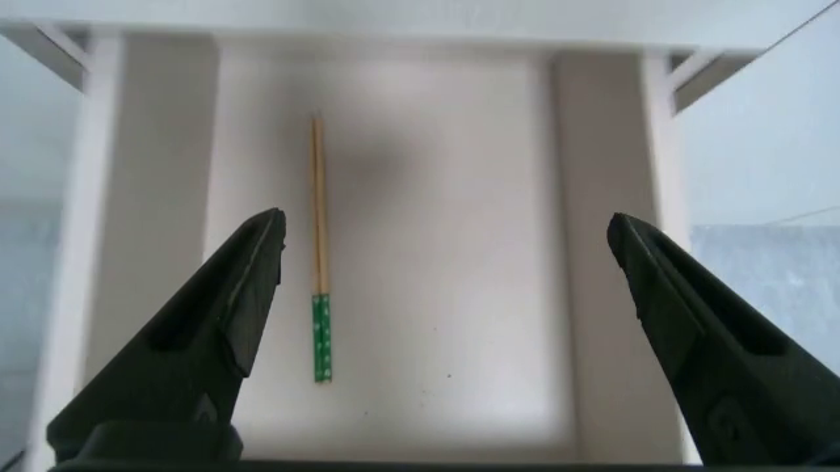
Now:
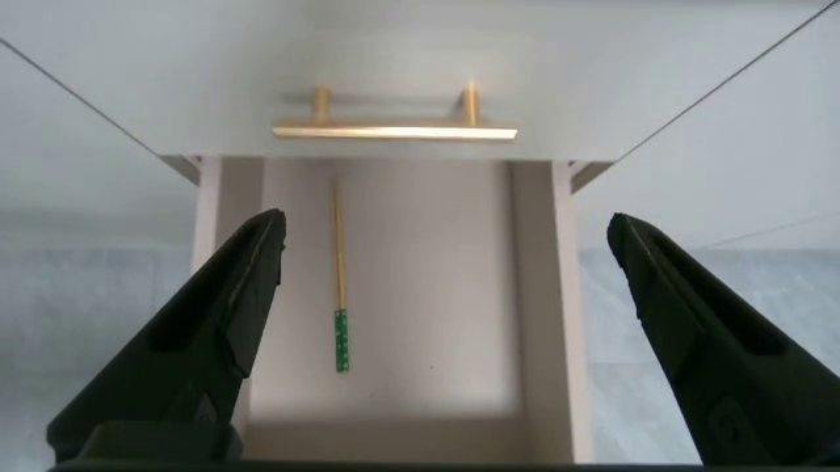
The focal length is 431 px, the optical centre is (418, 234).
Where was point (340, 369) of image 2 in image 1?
[320, 377]
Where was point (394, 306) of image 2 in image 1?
[396, 288]
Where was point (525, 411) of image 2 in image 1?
[579, 436]
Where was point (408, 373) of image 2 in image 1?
[417, 382]
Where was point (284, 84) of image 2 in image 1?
out of view
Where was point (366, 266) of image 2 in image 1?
[358, 234]
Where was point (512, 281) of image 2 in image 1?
[559, 255]
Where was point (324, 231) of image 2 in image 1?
[300, 185]
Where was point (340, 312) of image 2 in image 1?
[320, 298]
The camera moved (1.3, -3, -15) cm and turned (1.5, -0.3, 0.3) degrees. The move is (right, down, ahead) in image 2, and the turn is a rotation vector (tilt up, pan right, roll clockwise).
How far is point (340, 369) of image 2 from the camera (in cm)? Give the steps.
In image 1: (320, 377)
Lens distortion: small
Without the rotation = (320, 377) rotated by (-1.5, 0.3, -0.3) degrees = (322, 390)
Disparity in y = 390 - 369 = 21 px
Pixels from centre = 390 - 234 = 156 px
Depth = (focal length * move down - pixels from centre * move ahead) / disparity = (431 * (-3) - 156 * (-15)) / 21 = (-1293 - (-2340)) / 21 = 1047 / 21 = 49.9 cm
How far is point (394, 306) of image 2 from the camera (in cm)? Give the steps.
In image 1: (396, 288)
Lens distortion: small
Without the rotation = (396, 288) rotated by (-1.5, 0.3, -0.3) degrees = (398, 300)
Disparity in y = 300 - 306 = -6 px, too small to triangulate
Depth ~ 52.4 cm
